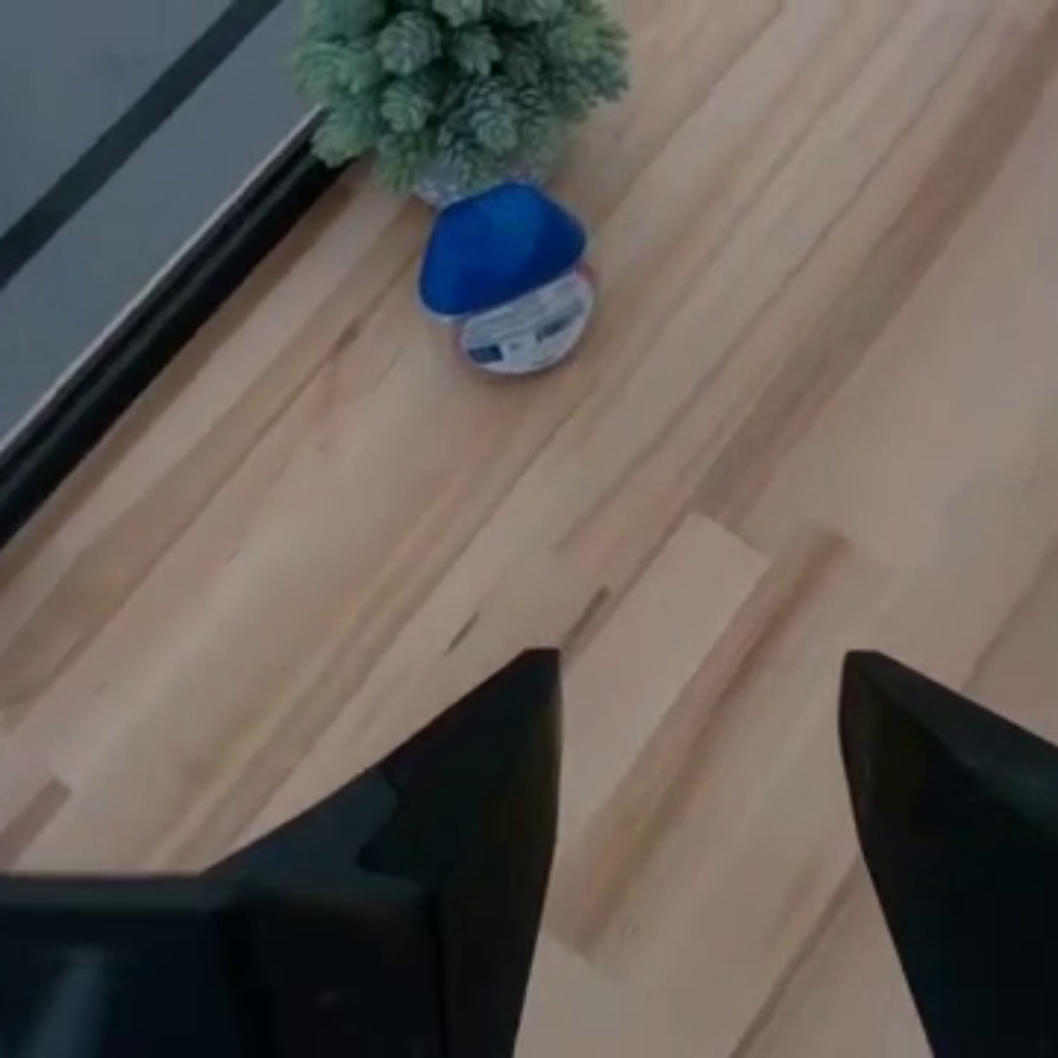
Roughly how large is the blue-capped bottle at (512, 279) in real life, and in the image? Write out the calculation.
True size ≈ 7.1 cm
Opposite edges: (421, 279), (592, 279)
Apparent size = 592 - 421 = 171 px
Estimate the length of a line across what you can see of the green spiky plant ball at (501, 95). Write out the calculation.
True size ≈ 13.1 cm
Opposite edges: (307, 95), (618, 95)
Apparent size = 618 - 307 = 311 px
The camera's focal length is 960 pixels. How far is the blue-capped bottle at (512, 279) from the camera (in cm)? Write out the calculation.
Distance = focal length × true size / apparent size = 960 × 7.1 / 171 = 39.9 cm
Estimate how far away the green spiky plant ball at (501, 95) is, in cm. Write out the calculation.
Distance = focal length × true size / apparent size = 960 × 13.1 / 311 = 40.4 cm
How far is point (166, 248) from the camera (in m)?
1.507
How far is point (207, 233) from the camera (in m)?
0.464
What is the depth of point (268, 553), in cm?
42.9
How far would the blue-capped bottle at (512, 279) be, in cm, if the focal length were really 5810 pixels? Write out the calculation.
Distance = focal length × true size / apparent size = 5810 × 7.1 / 171 = 241.2 cm
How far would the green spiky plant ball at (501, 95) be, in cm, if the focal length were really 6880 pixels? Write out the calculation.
Distance = focal length × true size / apparent size = 6880 × 13.1 / 311 = 289.8 cm
